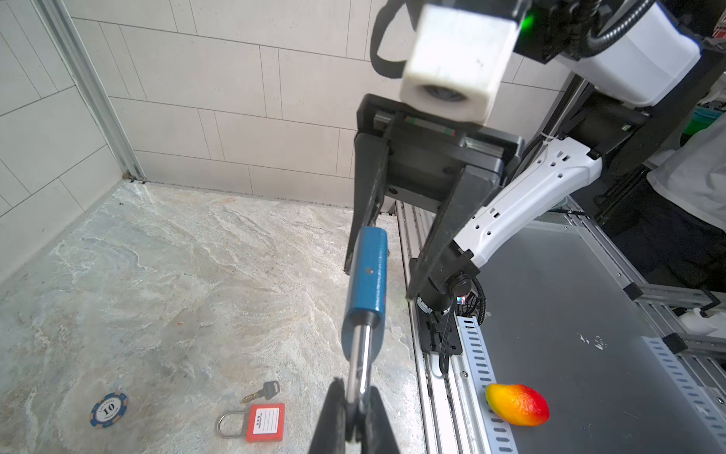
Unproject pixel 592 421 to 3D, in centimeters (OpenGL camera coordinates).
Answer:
(36.0, -28.5, -41.5)

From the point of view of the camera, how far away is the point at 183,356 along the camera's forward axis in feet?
1.253

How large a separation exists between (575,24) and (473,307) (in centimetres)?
44.8

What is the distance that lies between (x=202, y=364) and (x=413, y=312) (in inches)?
14.50

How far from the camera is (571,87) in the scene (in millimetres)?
592

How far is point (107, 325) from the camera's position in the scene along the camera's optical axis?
395 mm

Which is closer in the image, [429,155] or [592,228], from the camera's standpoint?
[429,155]

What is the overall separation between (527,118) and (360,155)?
24.97 inches

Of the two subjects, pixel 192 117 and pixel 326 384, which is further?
pixel 192 117

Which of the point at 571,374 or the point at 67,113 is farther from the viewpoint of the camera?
the point at 67,113

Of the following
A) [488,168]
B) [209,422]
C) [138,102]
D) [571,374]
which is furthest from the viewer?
[138,102]

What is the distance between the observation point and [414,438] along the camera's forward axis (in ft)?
1.186

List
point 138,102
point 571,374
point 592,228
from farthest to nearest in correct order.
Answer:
point 592,228
point 138,102
point 571,374

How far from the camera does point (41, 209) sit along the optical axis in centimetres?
48.3

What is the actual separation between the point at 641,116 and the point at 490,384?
370 millimetres

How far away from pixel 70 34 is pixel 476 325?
95.3 centimetres

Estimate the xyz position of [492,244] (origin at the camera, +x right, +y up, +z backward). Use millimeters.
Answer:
(193, -26, -403)

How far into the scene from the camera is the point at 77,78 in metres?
0.531

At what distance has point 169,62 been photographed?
54.4 centimetres

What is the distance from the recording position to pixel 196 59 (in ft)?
1.784

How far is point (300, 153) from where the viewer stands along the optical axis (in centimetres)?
67.6

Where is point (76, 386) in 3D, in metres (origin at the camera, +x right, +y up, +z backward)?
(-0.407, -0.210, -0.330)

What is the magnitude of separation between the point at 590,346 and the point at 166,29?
3.274ft
